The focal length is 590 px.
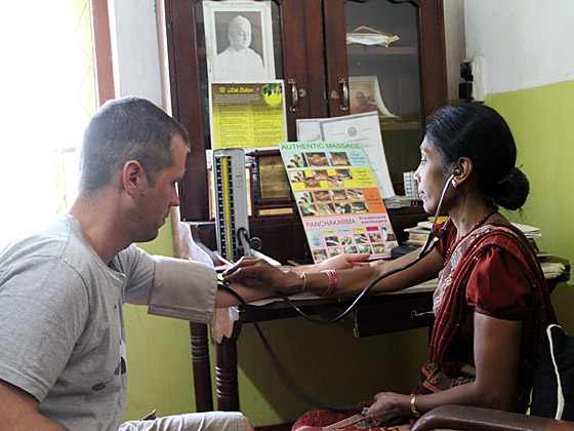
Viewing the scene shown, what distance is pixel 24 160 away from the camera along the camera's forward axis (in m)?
2.18

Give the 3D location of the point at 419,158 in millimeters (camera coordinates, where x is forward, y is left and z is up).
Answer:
(2220, -499, 214)

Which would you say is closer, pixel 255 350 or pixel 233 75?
pixel 233 75

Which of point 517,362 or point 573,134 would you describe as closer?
point 517,362

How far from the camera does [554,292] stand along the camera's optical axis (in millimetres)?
2145

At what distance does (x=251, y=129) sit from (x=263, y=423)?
1304 millimetres

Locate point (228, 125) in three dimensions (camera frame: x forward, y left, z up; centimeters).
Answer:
(201, 20, 30)

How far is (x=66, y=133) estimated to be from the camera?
2.27 m

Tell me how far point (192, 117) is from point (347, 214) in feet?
2.00

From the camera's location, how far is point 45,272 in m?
0.86

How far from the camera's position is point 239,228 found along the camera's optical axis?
1.75 meters

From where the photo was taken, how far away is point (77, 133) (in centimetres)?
229

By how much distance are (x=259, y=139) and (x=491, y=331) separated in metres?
1.14

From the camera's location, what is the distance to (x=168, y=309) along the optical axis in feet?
4.66

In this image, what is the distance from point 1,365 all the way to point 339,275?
0.93 meters

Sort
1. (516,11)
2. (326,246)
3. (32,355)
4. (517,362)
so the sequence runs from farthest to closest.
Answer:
(516,11) > (326,246) > (517,362) > (32,355)

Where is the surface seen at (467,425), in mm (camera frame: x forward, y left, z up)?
(957, -293, -340)

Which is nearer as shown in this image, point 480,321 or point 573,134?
point 480,321

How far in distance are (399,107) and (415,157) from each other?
0.65ft

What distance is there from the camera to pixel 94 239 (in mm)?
1038

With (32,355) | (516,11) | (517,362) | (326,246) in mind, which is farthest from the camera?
(516,11)

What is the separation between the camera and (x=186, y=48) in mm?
1961

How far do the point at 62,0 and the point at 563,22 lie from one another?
1812 mm
